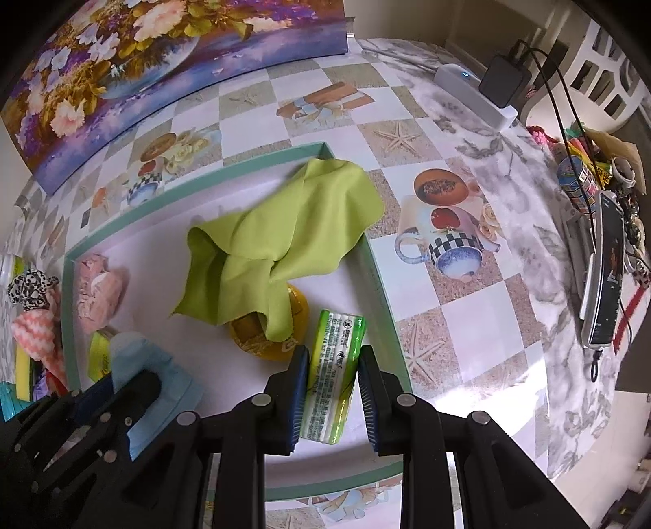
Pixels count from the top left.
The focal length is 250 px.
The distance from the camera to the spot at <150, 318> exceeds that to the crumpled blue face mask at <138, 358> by 60 mm.
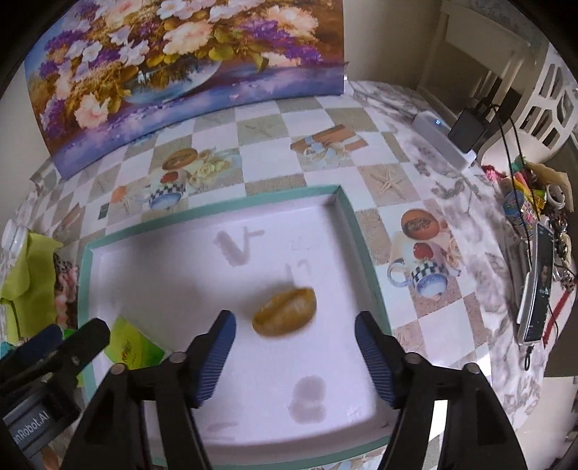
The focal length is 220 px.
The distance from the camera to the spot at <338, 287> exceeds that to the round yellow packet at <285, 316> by 46 mm.
